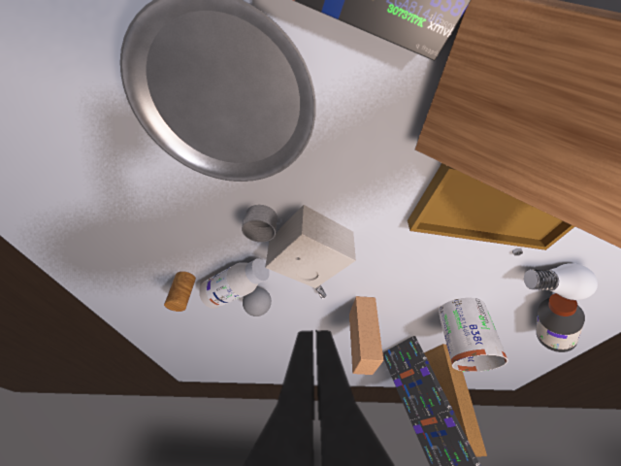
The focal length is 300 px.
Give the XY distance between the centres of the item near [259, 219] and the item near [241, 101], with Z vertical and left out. 13 cm.
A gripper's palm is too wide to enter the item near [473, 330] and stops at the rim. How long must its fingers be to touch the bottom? 8 cm.
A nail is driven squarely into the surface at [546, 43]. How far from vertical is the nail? 41°.
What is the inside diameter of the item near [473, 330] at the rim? 7 cm.
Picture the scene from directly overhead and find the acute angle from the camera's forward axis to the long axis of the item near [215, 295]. 49°.
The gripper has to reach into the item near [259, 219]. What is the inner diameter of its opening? 3 cm.
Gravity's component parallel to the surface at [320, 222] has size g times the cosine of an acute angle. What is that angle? 0°.
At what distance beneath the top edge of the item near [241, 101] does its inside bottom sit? 1 cm.
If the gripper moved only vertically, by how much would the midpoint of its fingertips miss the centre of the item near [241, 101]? 7 cm.
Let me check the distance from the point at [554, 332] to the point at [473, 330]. 12 cm.
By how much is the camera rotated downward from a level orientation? 41°.
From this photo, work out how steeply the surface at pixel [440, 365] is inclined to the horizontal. 90°.
